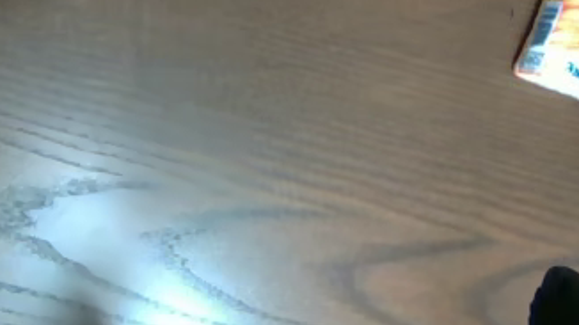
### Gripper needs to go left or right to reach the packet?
Right, judging by the image.

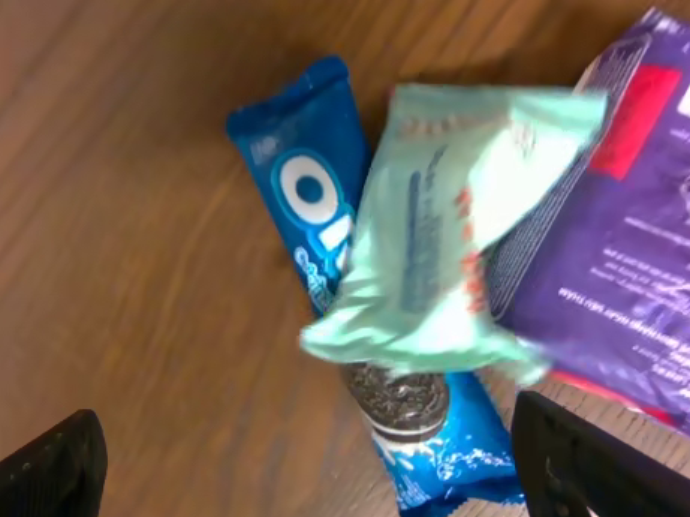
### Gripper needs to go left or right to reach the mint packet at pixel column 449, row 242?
Right, judging by the image.

